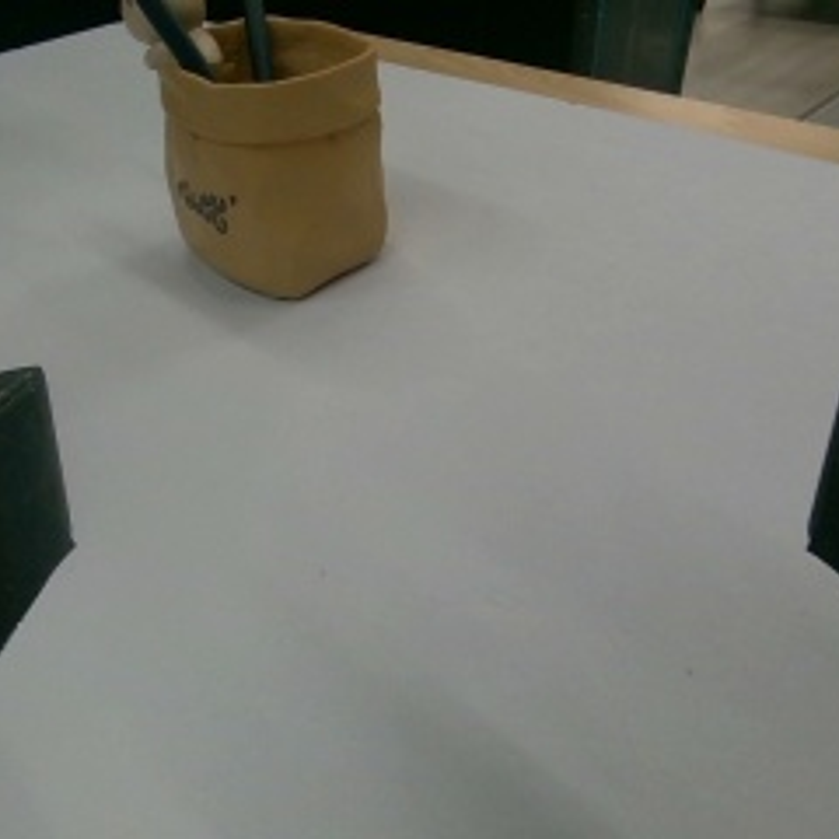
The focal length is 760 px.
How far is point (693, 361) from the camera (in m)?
0.24
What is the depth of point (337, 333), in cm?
25.9
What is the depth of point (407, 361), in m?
0.25
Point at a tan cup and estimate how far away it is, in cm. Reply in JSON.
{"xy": [270, 141], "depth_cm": 23.6}
